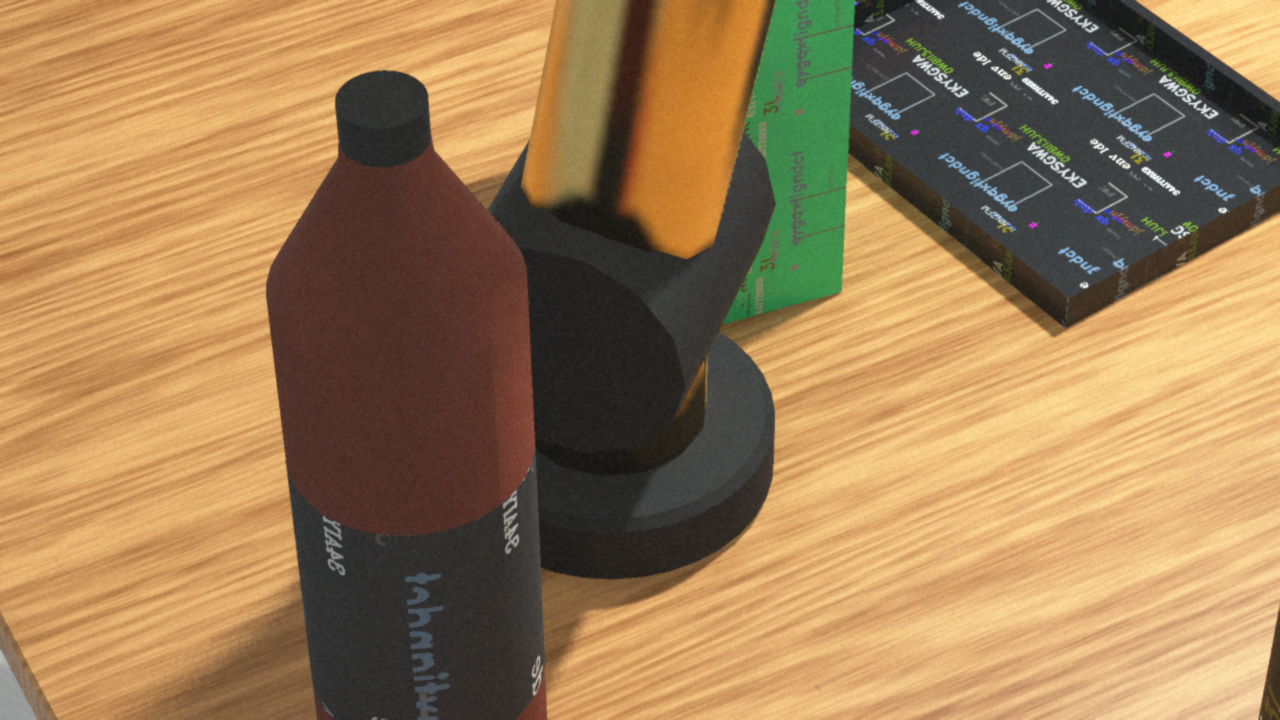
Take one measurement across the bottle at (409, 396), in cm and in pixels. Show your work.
Real size ≈ 8.6 cm
Edge pixels: (279, 403), (531, 391)
Apparent size = √((531 - 279)² + (403 - 391)²) = 252 px
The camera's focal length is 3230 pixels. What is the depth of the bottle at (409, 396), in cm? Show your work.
Depth = focal length × real size / apparent size = 3230 × 8.6 / 252 = 110.2 cm
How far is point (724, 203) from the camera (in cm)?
123.8
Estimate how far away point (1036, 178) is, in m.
1.478
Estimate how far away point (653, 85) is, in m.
1.151
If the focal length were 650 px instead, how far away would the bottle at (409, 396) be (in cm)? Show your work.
Depth = focal length × real size / apparent size = 650 × 8.6 / 252 = 22.2 cm
